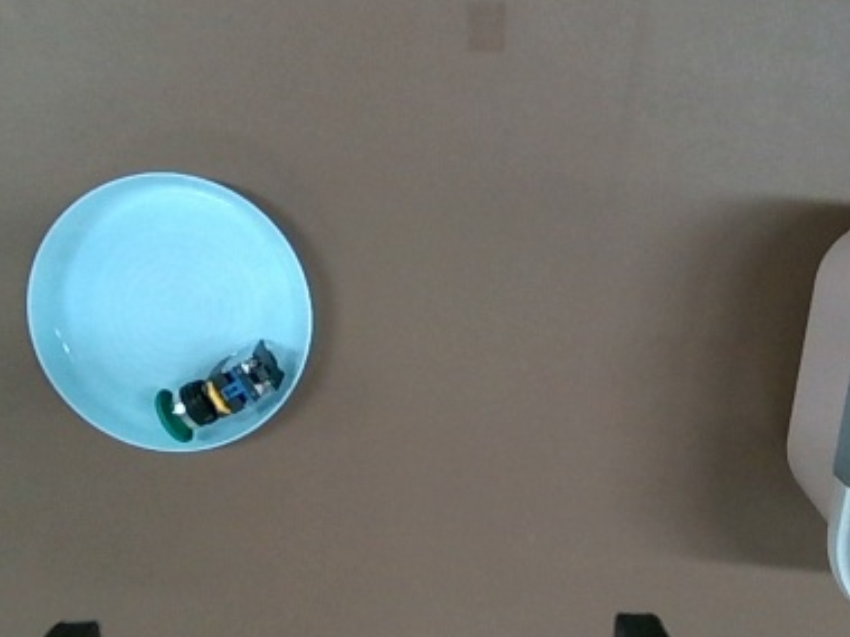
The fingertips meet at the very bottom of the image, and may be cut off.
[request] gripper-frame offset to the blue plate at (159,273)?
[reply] Left by 161 millimeters, then up by 48 millimeters, then forward by 414 millimeters.
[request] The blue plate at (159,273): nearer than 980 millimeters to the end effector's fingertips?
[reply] Yes.
